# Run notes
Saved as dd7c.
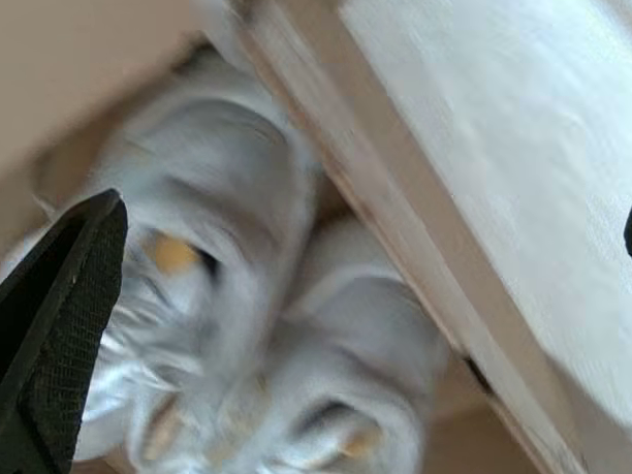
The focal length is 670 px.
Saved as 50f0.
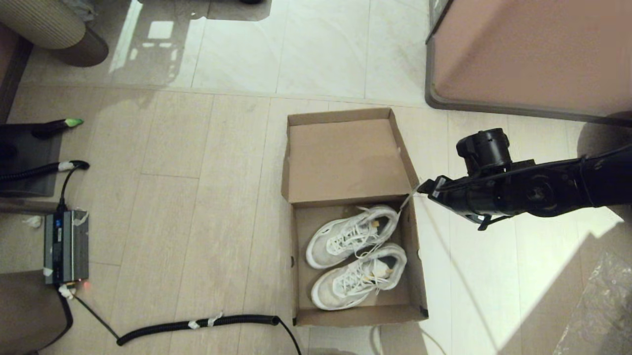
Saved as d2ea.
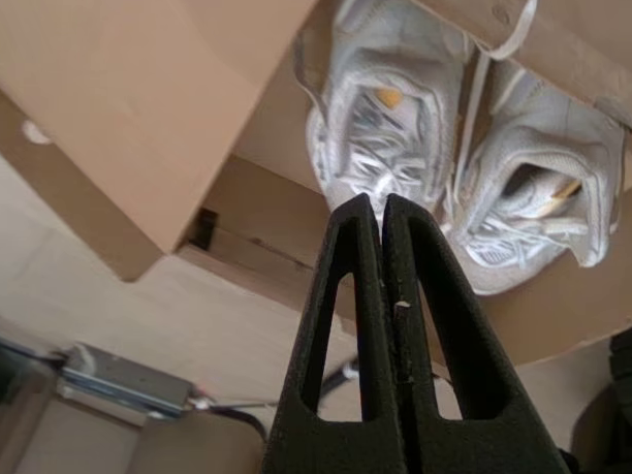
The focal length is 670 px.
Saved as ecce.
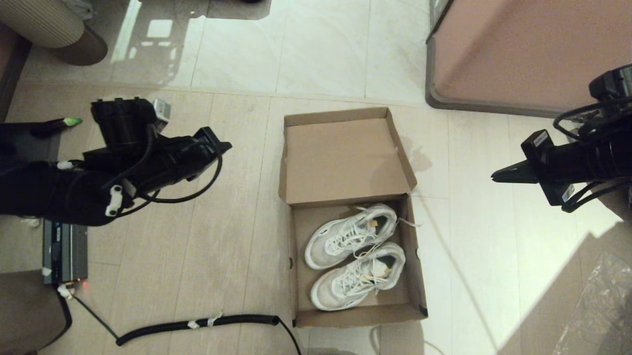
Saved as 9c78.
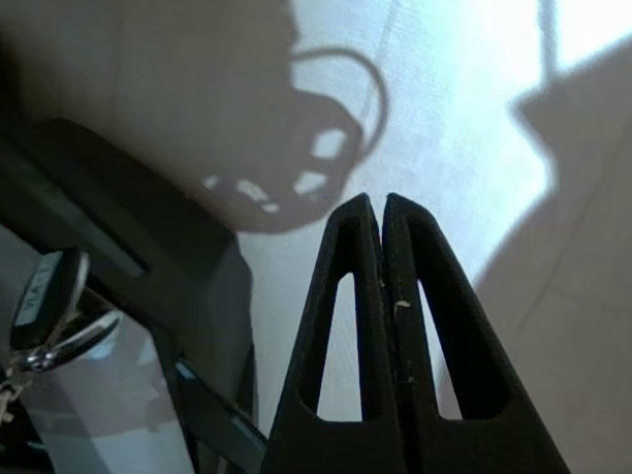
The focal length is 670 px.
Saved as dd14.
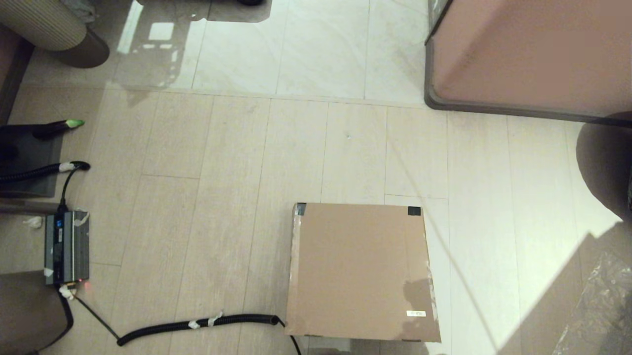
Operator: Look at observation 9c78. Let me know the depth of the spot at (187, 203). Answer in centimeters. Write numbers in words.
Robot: sixty centimetres
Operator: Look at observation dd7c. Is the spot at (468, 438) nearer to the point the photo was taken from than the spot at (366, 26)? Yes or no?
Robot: no
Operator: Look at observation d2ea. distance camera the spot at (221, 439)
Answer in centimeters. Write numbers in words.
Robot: one hundred twenty-seven centimetres
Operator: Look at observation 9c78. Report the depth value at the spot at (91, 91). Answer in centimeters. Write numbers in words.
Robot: fifty-eight centimetres
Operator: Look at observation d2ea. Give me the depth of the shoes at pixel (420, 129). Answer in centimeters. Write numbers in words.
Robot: forty-one centimetres
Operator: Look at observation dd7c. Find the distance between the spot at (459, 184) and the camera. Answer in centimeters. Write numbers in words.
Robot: thirty-nine centimetres
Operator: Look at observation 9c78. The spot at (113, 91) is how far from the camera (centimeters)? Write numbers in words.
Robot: fifty-eight centimetres
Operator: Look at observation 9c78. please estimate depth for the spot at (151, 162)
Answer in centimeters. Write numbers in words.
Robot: sixty-one centimetres
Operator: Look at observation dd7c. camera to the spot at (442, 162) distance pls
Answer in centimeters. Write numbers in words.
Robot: thirty-eight centimetres
